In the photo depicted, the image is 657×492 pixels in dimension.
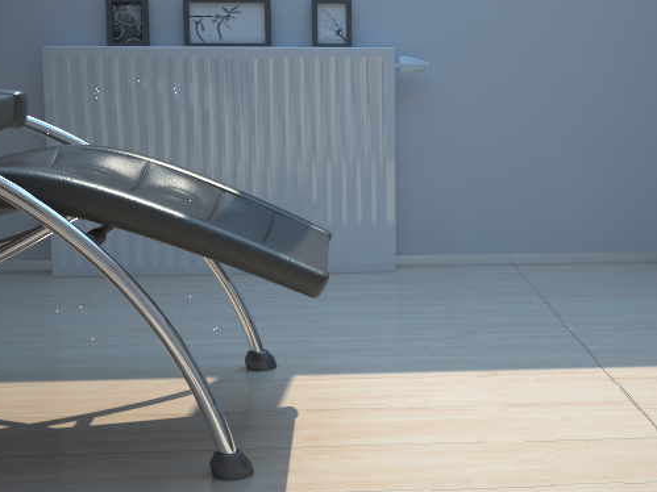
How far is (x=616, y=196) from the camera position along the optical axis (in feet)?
14.0

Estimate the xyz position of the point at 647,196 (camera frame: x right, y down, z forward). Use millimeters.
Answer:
(1190, -185, 4271)

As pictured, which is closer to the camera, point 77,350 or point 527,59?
point 77,350

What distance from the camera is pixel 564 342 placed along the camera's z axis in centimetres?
307

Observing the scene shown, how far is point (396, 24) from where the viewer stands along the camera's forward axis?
4.19 metres

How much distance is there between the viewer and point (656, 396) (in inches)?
100

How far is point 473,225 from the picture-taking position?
4.29m

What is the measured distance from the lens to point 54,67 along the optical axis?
4107mm

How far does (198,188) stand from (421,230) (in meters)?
1.79

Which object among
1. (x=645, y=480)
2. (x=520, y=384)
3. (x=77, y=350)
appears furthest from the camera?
(x=77, y=350)

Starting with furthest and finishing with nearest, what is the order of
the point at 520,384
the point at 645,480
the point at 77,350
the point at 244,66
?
the point at 244,66, the point at 77,350, the point at 520,384, the point at 645,480

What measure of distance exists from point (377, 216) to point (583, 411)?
71.4 inches

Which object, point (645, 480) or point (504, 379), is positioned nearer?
point (645, 480)

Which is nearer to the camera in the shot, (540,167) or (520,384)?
(520,384)

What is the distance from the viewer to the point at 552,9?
13.7 feet

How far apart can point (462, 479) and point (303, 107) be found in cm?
226

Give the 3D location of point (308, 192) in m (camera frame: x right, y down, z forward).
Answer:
(-0.07, -0.19, 4.16)

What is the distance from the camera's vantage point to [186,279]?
413 cm

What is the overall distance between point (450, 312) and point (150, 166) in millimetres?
1173

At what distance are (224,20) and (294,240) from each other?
1.84m

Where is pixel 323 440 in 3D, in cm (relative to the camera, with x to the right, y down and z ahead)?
(-1, 38, 232)

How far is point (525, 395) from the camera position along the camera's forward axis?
2584 millimetres

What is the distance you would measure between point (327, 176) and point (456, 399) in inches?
67.2
